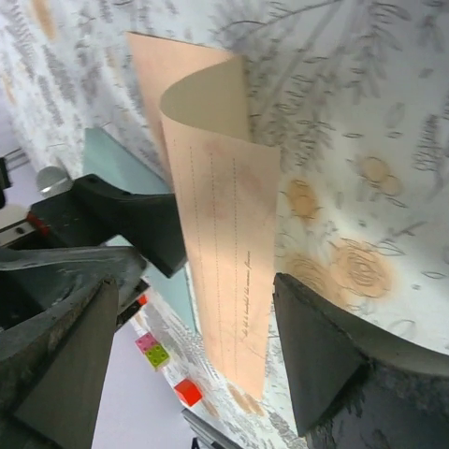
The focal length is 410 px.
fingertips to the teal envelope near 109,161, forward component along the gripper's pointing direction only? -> Roughly 21.6 cm ahead of the tips.
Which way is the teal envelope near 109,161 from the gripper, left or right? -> Pretty sure it's left.
